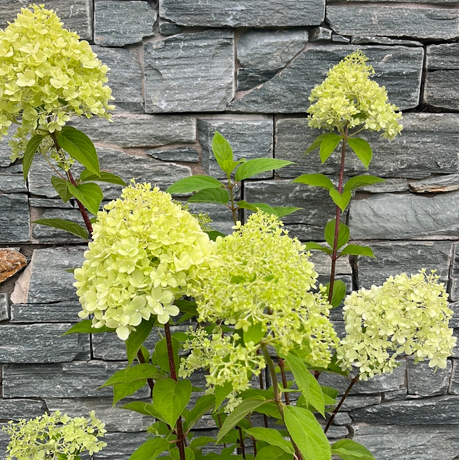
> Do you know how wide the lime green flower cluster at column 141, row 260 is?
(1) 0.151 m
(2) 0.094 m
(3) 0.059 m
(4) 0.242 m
1
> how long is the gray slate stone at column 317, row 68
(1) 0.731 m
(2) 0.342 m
2
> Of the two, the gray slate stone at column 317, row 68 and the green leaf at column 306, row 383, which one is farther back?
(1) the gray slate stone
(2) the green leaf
1
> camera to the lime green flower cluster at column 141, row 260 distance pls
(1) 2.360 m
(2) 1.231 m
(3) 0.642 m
3
